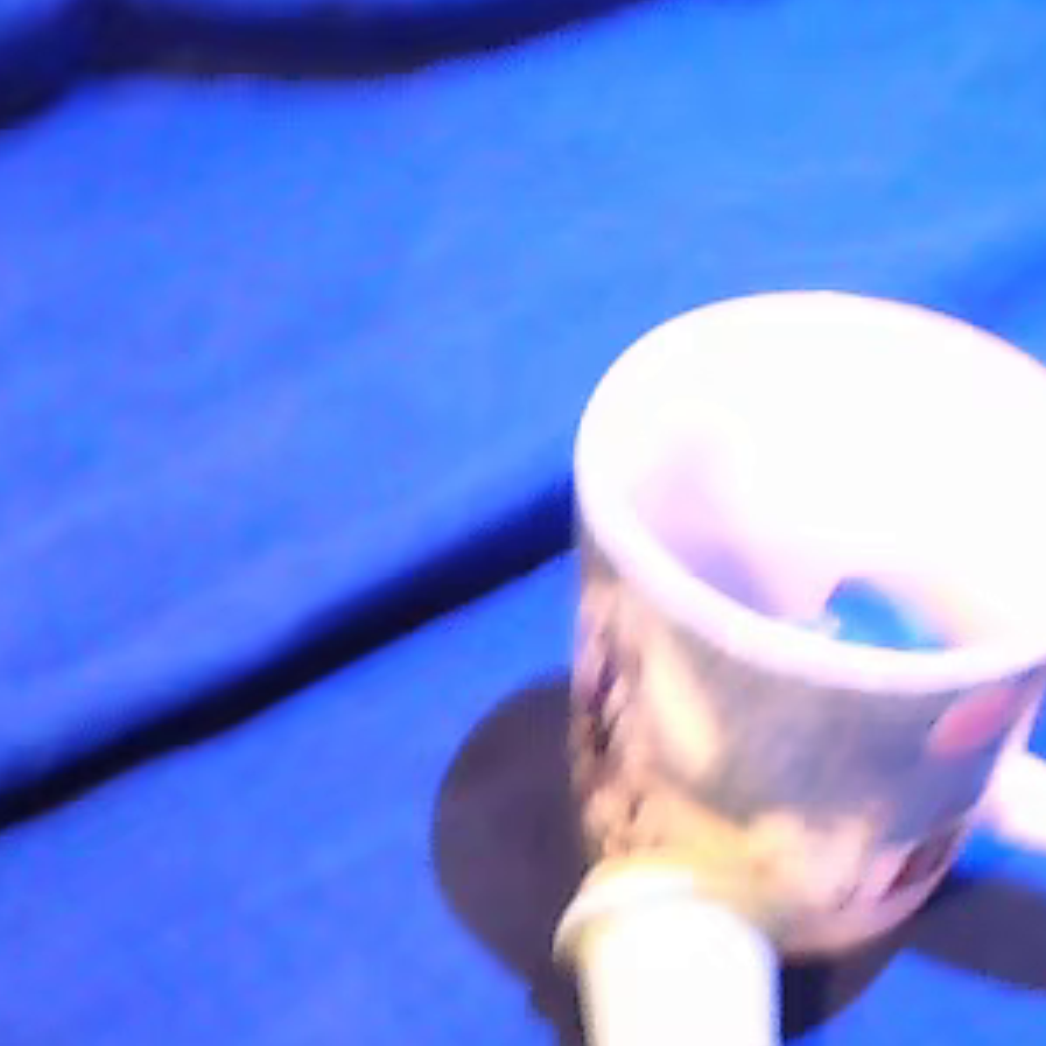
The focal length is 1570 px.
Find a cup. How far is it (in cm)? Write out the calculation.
Pixel: (788, 446)
Edge pixels: (768, 297), (954, 854)
Span in pixels = √((954 - 768)² + (854 - 297)²) = 587 px
Actual span ≈ 9.5 cm
Depth = focal length × actual span / span in pixels = 1570 × 9.5 / 587 = 25.4 cm
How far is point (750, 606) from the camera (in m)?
0.285
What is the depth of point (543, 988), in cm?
26.0
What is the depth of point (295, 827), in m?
0.273
